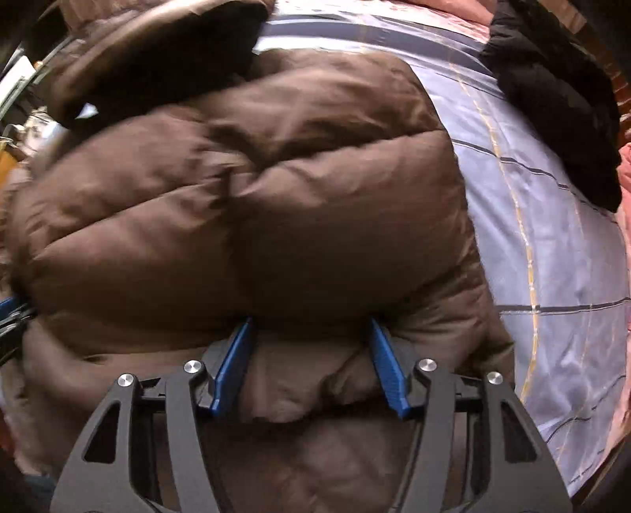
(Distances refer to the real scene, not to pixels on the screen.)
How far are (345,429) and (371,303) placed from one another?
69mm

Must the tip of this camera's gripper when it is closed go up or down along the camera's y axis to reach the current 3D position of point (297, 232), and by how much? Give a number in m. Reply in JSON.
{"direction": "up", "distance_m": 0.045}

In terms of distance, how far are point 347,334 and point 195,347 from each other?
0.072 m

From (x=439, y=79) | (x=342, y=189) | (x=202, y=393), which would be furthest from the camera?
(x=439, y=79)

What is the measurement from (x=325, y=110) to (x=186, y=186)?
67 millimetres

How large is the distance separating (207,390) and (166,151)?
10.0 centimetres

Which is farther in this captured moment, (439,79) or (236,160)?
(439,79)

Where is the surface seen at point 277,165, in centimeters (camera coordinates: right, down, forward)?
(-1.4, -3.6, 9.0)

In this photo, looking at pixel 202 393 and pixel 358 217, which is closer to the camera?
pixel 202 393

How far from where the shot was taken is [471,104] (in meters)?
0.178

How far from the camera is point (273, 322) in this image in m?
0.107

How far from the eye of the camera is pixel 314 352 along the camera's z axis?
10.4cm

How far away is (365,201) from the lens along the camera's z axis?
8.7 cm

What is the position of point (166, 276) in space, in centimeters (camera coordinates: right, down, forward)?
(-5.9, 0.8, 8.4)

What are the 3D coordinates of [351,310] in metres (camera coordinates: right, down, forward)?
(0.017, 0.024, 0.104)

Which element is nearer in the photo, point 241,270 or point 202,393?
point 202,393

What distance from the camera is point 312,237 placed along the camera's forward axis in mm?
88

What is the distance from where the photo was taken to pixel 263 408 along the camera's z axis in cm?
9.0

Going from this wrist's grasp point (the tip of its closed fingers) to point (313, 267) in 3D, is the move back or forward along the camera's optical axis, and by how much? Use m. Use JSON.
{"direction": "back", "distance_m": 0.036}

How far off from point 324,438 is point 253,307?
7.7 centimetres

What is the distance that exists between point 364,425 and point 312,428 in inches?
1.04

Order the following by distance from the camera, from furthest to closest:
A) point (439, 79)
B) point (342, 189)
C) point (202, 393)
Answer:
point (439, 79), point (342, 189), point (202, 393)

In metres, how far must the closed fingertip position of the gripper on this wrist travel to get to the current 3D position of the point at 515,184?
0.206

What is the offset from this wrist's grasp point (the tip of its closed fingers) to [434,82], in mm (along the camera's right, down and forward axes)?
(127, -219, 52)

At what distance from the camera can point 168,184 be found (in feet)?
0.284

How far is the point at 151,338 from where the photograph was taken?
9.2 cm

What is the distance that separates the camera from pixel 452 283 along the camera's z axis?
10.1 centimetres
